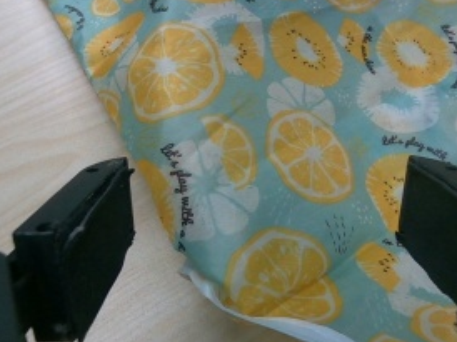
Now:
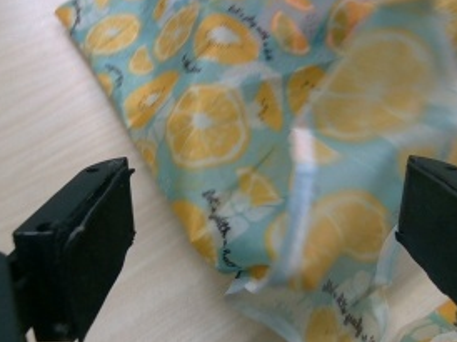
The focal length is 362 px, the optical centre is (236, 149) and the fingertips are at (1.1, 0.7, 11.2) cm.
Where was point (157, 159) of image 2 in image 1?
[120, 112]
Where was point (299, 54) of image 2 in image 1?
out of view
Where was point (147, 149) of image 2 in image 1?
[110, 100]
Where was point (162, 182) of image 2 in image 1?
[126, 138]
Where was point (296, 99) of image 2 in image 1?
[280, 47]
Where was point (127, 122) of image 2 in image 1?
[89, 71]
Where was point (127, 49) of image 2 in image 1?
out of view
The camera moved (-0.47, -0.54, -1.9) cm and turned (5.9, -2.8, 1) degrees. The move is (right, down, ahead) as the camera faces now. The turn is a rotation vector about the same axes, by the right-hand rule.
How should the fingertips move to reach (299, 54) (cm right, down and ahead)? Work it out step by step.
Same point in image 1: out of view, so can't triangulate
Depth by eye: about 23.1 cm
Right of the camera = (x - centre x) * depth / focal length = (299 - 236) * 23.1 / 362 = 4.0 cm
Down from the camera = (y - centre y) * depth / focal length = (54 - 149) * 23.1 / 362 = -6.1 cm
From the fingertips = (right, down, depth) - fingertips = (4.0, -6.1, 23.1) - (1.1, 0.7, 11.2) = (2.9, -6.8, 11.9) cm
Between the fingers? no
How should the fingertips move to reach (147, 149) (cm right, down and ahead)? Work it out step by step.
Same point in image 1: (110, 100)
Lens distortion: small
With the camera's turn undone = (110, 100) rotated by (-5.9, 2.8, -1) degrees = (130, 140)
Disparity in x = 130 - 147 = -17 px
Pixels from centre = 130 - 236 = -106 px
Depth = (focal length * move right - pixels from centre * move ahead) / disparity = (362 * (-0.47) - (-106) * (-1.9)) / (-17) = (-170.14 - 201.4) / (-17) = -371.54 / (-17) = 21.9 cm
Right of the camera = (x - centre x) * depth / focal length = (147 - 236) * 21.9 / 362 = -5.4 cm
Down from the camera = (y - centre y) * depth / focal length = (149 - 149) * 21.9 / 362 = 0.0 cm
From the fingertips = (right, down, depth) - fingertips = (-5.4, 0.0, 21.9) - (1.1, 0.7, 11.2) = (-6.5, -0.7, 10.7) cm
Between the fingers? no
